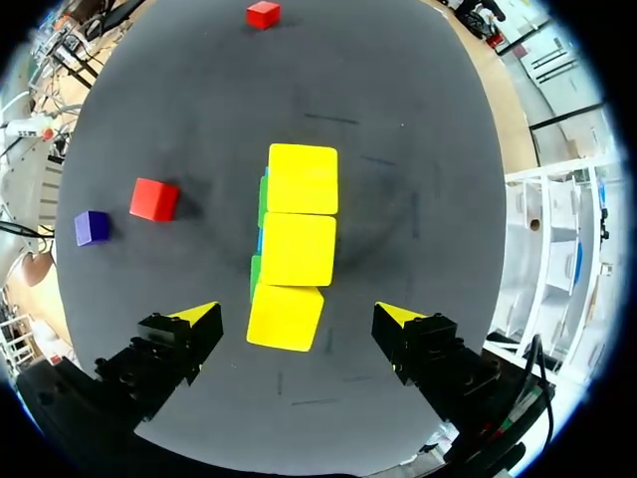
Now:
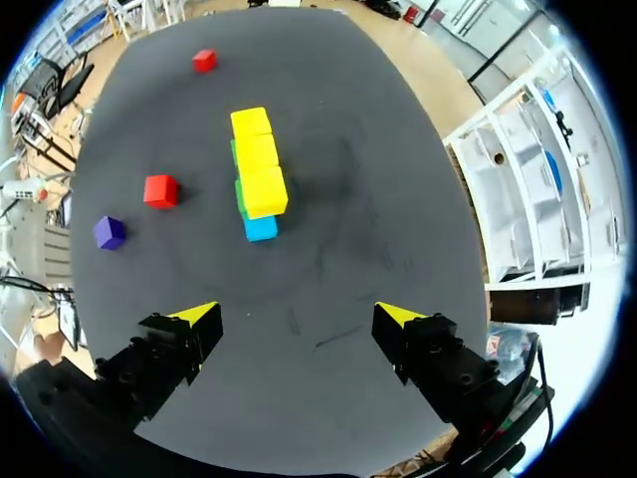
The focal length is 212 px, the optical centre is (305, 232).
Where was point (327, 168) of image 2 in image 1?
[379, 230]
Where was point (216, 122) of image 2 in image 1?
[250, 111]
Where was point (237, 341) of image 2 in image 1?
[216, 380]
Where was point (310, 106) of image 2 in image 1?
[385, 126]
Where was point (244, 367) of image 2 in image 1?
[217, 400]
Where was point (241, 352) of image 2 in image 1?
[218, 388]
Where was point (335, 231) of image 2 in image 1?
[357, 311]
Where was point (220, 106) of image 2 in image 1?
[263, 86]
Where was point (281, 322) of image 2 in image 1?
[265, 379]
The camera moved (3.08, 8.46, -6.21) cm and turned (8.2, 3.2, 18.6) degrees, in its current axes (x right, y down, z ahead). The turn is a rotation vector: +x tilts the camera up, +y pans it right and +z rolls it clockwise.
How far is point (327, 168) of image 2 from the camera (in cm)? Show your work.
Match in image 1: (379, 230)
Lens distortion: small
Corrected for the turn = (379, 230) rotated by (-8.2, -3.2, -18.6) degrees = (367, 238)
Parallax in y = 238 − 168 = 70 px
Pixels from centre = 238 − 232 = 6 px
Depth = (focal length × move down − pixels from centre × move ahead) / parallax = (212 × 8.46 − 6 × (-6.21)) / 70 = (1793.52 − (-37.26)) / 70 = 1830.78 / 70 = 26.2 cm
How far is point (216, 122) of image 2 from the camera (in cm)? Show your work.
Match in image 1: (250, 111)
Lens distortion: too large to triangulate
Estimated depth ≈ 24.4 cm
